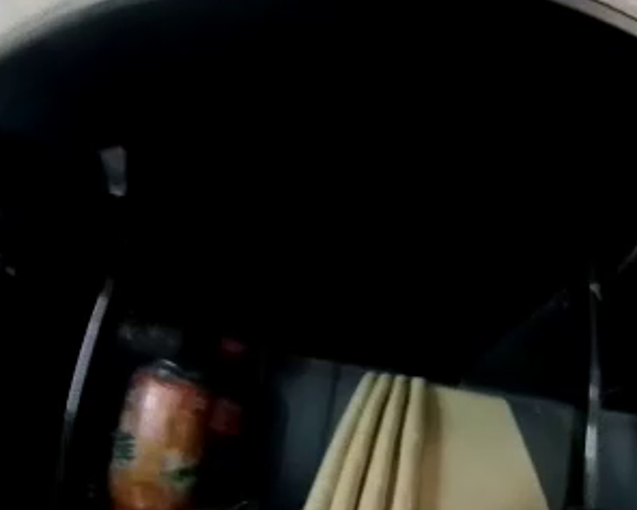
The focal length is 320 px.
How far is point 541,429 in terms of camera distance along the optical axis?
0.207 metres

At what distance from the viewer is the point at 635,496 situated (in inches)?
6.05

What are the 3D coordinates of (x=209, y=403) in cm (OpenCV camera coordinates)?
(-8.1, 9.9, 21.4)

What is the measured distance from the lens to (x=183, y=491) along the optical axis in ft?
0.569

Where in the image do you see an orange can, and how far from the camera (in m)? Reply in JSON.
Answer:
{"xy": [156, 442], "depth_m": 0.187}

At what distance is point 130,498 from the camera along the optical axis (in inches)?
6.55

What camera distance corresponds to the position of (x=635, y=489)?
0.157m

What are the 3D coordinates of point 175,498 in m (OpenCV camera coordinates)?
(-0.102, 0.145, 0.170)

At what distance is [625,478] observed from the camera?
165 mm

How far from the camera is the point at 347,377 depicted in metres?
0.258

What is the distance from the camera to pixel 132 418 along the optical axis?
0.194 m
